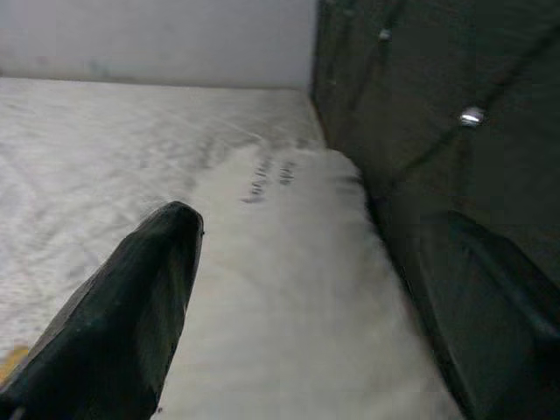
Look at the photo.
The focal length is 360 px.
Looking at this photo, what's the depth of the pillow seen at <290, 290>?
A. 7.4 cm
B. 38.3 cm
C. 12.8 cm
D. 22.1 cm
B
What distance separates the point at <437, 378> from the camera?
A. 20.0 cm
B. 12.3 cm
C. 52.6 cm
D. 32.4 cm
D
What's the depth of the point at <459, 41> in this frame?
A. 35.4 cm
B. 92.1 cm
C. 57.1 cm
A
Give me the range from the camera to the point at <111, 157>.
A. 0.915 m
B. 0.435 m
A
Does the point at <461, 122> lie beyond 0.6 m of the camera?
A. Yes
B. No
B
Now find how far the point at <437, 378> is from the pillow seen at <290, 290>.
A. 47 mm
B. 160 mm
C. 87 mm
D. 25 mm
B
